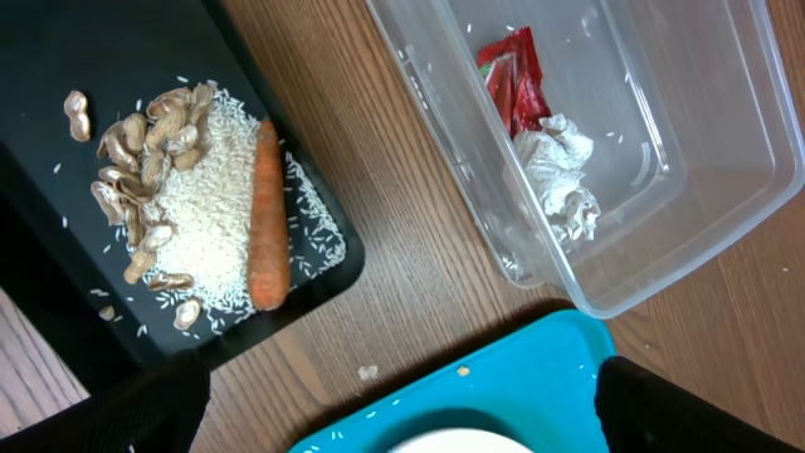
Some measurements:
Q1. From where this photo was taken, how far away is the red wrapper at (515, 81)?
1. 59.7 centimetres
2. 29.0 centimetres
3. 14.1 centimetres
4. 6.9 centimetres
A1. 2.

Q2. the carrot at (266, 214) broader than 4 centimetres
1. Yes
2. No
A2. 2.

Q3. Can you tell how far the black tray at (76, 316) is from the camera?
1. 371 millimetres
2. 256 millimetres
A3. 2.

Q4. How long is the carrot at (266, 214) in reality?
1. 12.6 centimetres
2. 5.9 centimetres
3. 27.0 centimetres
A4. 1.

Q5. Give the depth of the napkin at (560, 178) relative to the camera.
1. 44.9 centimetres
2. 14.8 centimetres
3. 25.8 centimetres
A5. 3.

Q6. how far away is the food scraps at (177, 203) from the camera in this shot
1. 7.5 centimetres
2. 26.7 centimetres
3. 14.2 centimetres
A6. 2.

